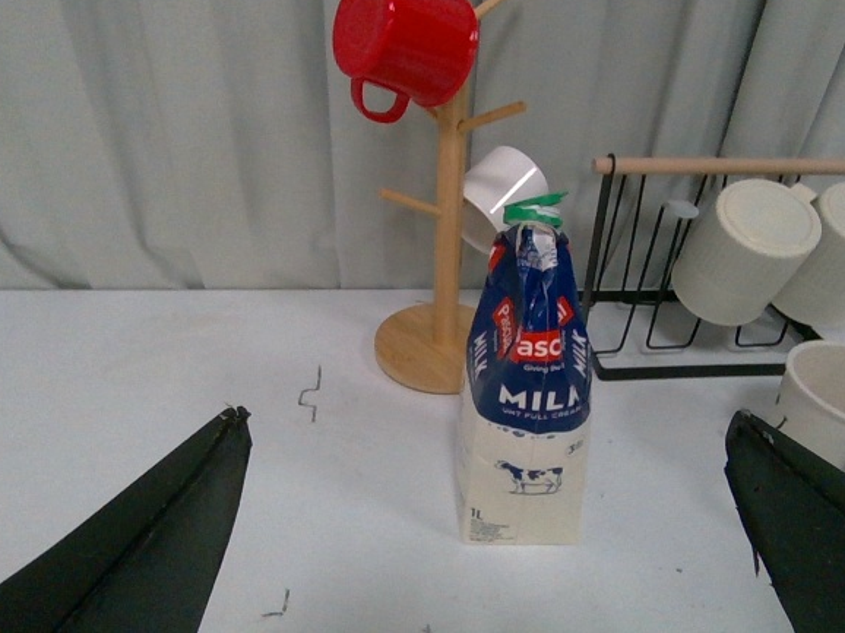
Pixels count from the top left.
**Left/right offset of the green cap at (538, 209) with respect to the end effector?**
Maybe 0.05 m right.

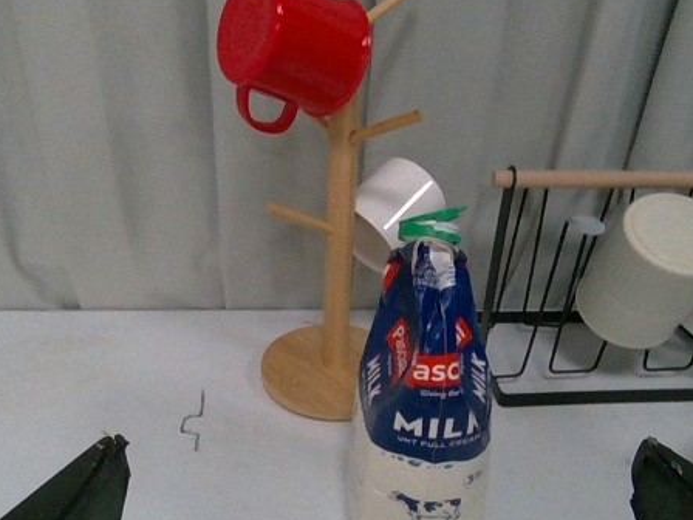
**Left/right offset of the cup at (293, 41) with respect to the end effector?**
Maybe 0.02 m left.

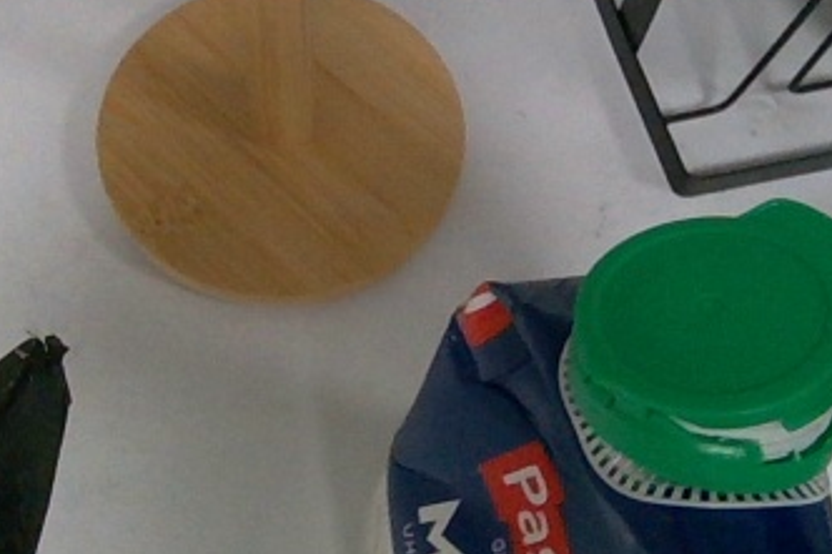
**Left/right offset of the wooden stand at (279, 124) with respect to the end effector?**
Maybe 0.04 m left.

